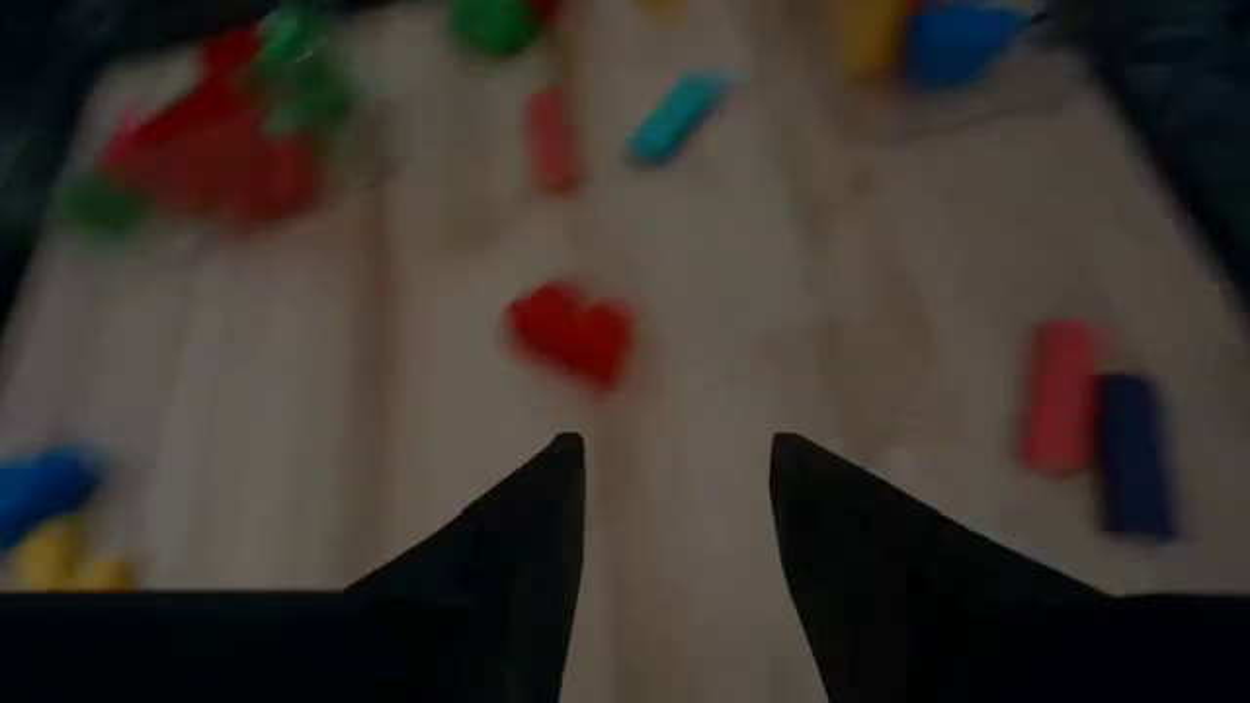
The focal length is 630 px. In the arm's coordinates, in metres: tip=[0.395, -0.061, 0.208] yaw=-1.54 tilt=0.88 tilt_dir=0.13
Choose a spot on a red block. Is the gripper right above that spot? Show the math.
Red block: at (1057, 448)
Going straight down, the gripper lands at: (712, 622)
Offset right in the picture ≈ 0.162 m
Offset up in the picture ≈ 0.068 m
Picture right, in the arm's axes = (cos(yaw), sin(yaw)) = (cos(-1.54), sin(-1.54)) = (0.031, -1.000)
Picture up, in the arm's axes = (-sin(yaw), cos(yaw)) = (1.000, 0.031)
Move = offset right × picture right + offset up × picture up = 0.162 × (0.031, -1.000) + 0.068 × (1.000, 0.031) = (0.073, -0.160) m
Goal = tip + move = (0.395, -0.061) + (0.073, -0.160) = (0.468, -0.221) m
Length of the move = √(0.073² + (-0.160)²) = 0.176 m
Lined up (within 0.02 m)? 0.176 ≥ 0.02, so no
